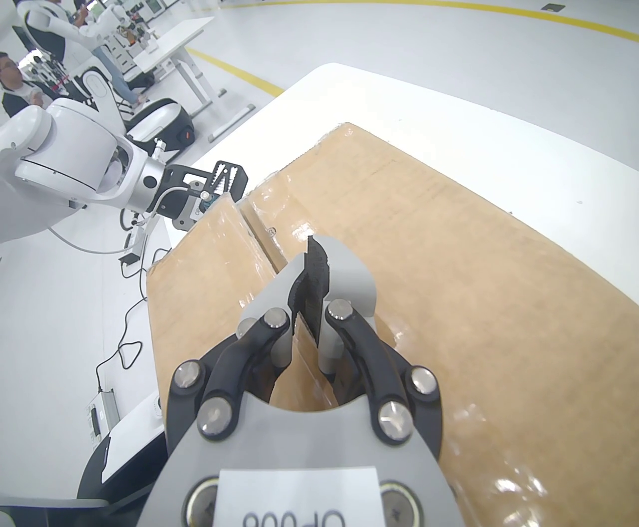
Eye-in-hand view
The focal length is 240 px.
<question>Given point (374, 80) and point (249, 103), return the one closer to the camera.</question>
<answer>Point (374, 80)</answer>
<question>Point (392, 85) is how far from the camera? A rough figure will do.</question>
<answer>Roughly 470mm</answer>
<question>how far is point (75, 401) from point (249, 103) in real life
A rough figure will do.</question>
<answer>Roughly 2289mm</answer>
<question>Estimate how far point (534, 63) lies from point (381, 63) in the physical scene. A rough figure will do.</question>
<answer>Roughly 889mm</answer>
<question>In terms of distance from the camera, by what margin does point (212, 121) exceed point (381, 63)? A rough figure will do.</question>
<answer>Roughly 466mm</answer>
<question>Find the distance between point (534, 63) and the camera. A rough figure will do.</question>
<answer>Roughly 1096mm</answer>
